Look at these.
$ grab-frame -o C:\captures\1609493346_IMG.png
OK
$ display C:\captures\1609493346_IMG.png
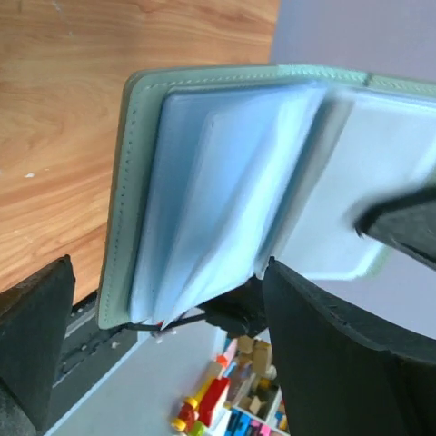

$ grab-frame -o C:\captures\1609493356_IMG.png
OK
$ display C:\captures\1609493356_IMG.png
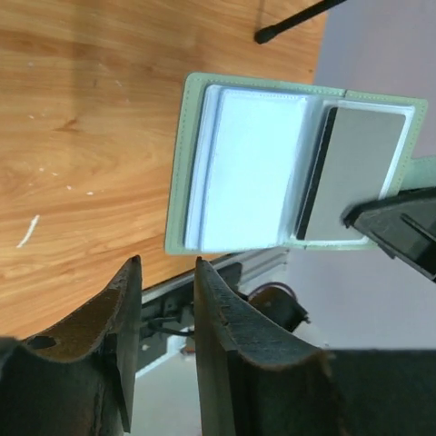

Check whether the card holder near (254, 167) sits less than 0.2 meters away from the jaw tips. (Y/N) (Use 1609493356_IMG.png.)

Y.

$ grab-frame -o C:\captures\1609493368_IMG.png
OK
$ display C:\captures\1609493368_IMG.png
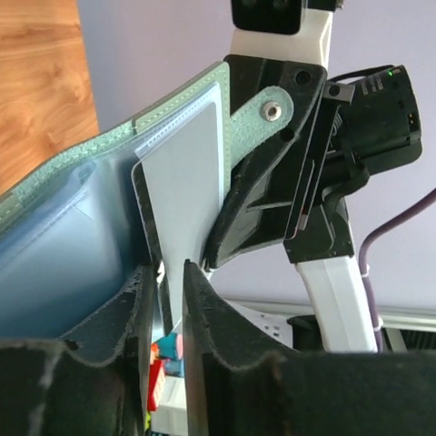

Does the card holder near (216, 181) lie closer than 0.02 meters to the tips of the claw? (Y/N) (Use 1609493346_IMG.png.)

N.

